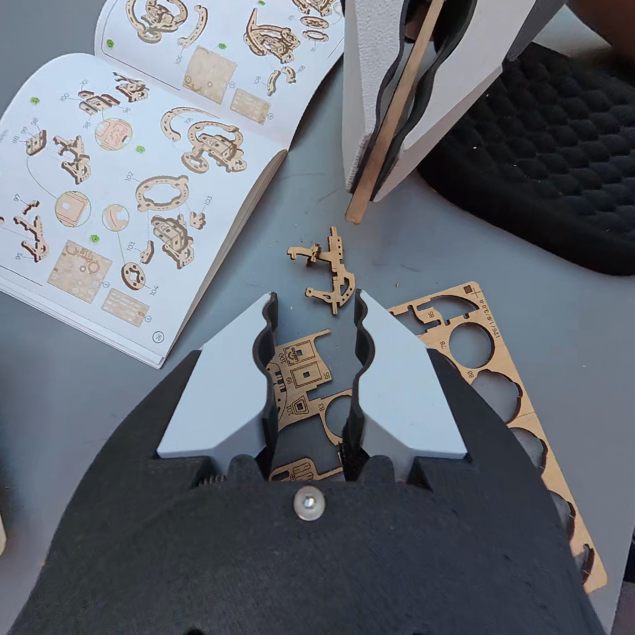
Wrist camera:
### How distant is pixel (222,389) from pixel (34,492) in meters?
0.140

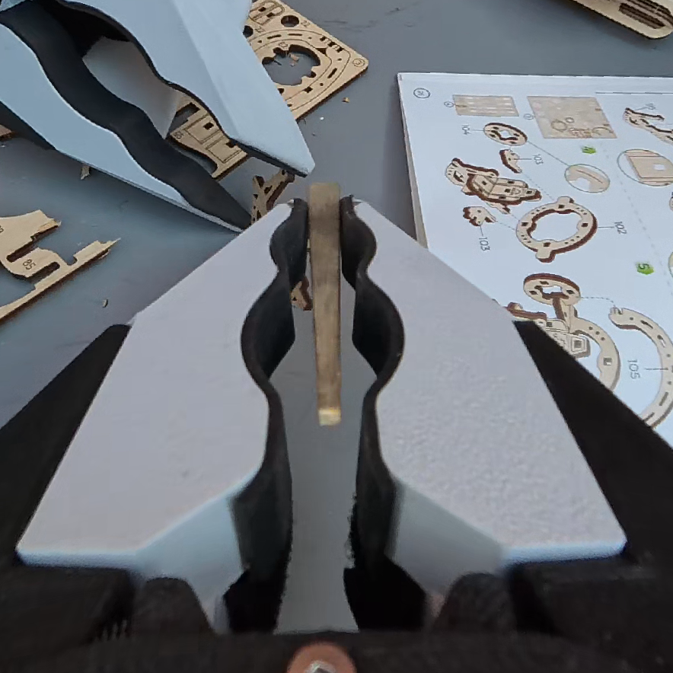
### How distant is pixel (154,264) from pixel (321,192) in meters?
0.076

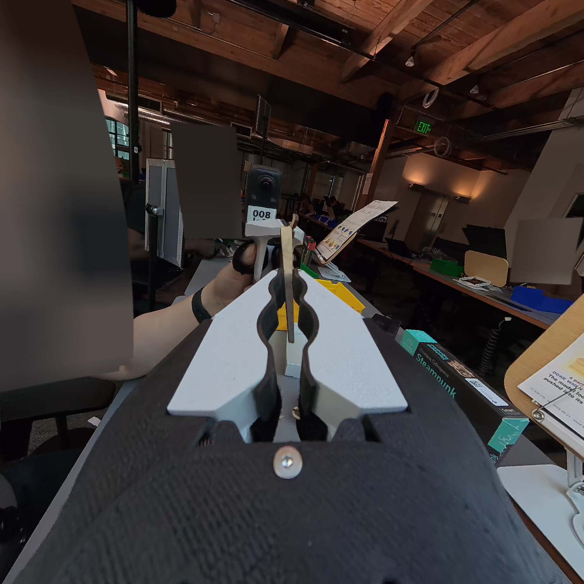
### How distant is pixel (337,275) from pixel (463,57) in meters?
4.298

